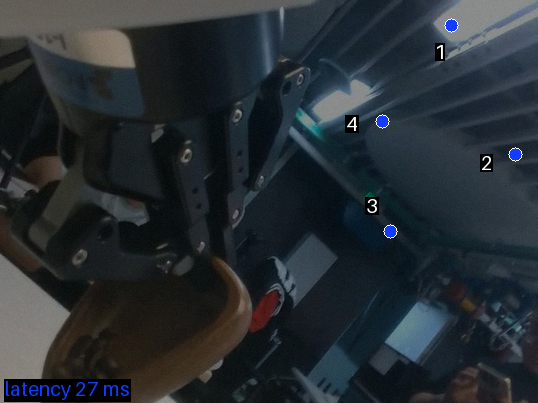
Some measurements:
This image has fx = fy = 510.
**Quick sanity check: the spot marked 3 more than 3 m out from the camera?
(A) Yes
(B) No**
(A) Yes

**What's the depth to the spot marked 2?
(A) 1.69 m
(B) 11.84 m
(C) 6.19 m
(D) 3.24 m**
(D) 3.24 m

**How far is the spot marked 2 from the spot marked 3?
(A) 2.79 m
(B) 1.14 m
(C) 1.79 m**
(C) 1.79 m

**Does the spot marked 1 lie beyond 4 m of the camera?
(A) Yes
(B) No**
(B) No

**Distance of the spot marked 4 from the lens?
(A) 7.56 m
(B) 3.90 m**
(B) 3.90 m

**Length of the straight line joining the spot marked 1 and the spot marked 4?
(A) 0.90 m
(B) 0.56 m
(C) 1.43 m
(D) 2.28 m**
(C) 1.43 m

